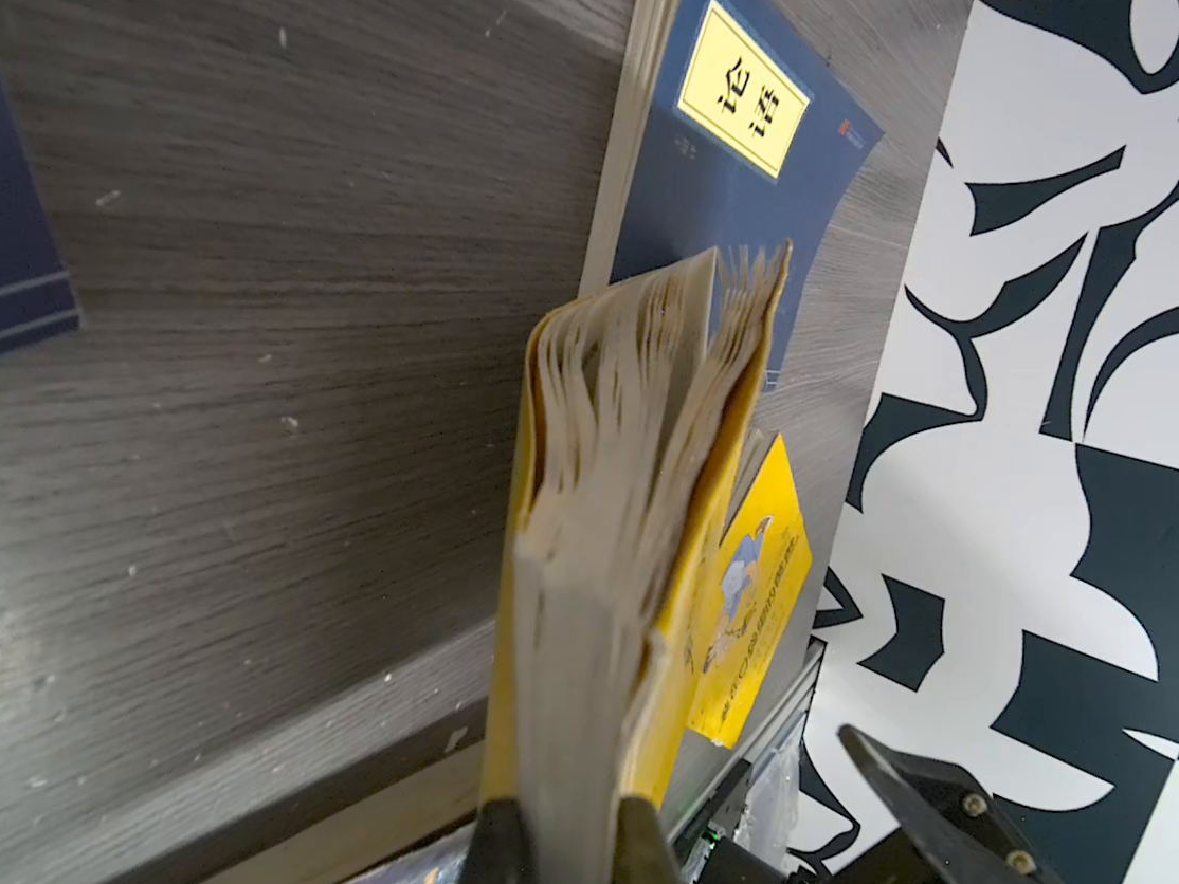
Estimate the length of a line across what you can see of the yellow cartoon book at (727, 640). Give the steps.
True span: about 15.0 cm
Edges: (692, 729), (793, 479)
Span in pixels = sqrt((793 - 692)^2 + (729 - 479)^2) = 270 px
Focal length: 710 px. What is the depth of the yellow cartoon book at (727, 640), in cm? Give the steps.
Distance from the camera = focal length * true span / span in pixels = 710 * 15.0 / 270 = 39.4 cm
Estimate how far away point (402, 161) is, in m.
0.160
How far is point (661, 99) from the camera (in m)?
0.212
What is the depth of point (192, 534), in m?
0.143
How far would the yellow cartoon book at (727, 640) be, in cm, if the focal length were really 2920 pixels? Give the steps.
Distance from the camera = focal length * true span / span in pixels = 2920 * 15.0 / 270 = 162.2 cm
